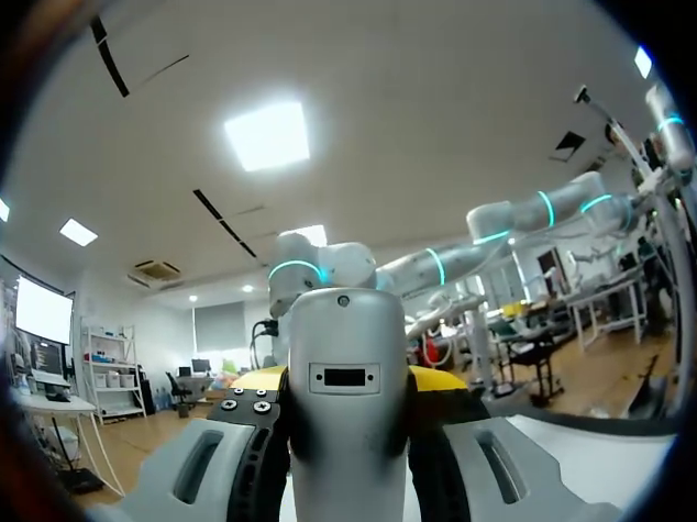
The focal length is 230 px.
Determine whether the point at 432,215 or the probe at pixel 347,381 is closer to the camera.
The probe at pixel 347,381
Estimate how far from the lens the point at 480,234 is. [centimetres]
About 51.9 cm
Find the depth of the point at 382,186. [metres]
About 2.559 m
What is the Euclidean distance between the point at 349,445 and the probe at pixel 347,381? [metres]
About 0.025 m
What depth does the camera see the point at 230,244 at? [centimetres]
About 300.4 cm
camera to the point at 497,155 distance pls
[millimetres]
About 2178 mm
